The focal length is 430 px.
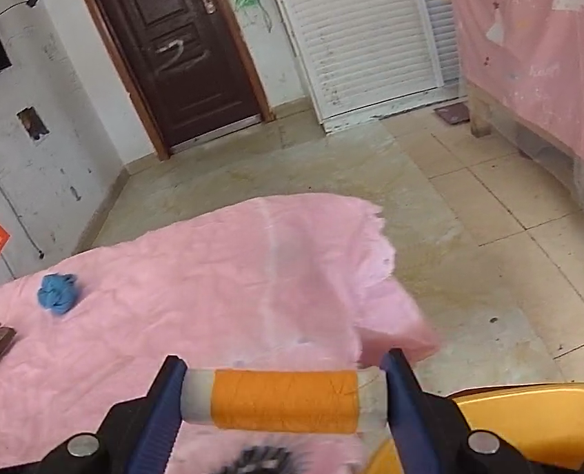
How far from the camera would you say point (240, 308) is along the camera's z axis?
0.759 ft

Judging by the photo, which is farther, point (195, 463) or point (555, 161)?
point (555, 161)

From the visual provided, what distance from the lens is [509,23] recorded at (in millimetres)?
1248

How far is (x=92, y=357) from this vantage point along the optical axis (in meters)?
0.24

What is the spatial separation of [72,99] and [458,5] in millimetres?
2355

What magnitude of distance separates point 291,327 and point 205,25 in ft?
9.40

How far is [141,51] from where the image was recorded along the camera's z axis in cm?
262.3

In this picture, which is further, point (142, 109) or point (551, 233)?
point (142, 109)

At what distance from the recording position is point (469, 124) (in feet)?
6.56

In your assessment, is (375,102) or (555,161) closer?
(555,161)

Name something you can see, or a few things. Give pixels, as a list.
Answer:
- orange thread spool (283,400)

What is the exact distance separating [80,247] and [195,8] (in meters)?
1.74

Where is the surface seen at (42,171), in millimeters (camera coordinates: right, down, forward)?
(-1320, -366, 1951)

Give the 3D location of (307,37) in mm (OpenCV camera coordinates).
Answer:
(91, -1088, 2125)

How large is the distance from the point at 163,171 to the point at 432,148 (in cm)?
179.6

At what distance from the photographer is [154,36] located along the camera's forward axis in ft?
8.47

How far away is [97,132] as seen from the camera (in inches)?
106.65

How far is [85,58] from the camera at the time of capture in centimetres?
252.5
